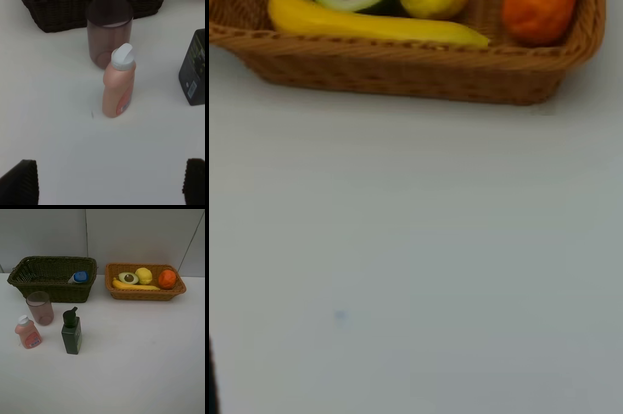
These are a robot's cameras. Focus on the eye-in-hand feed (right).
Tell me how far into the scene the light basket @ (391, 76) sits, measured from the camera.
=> From where the picture was taken, the light basket @ (391, 76) is about 53.9 centimetres away.
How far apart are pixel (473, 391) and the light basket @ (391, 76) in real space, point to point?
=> The light basket @ (391, 76) lies at a distance from pixel (473, 391) of about 24.3 centimetres.
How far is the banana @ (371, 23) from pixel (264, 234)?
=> The banana @ (371, 23) and pixel (264, 234) sit about 17.7 centimetres from each other.
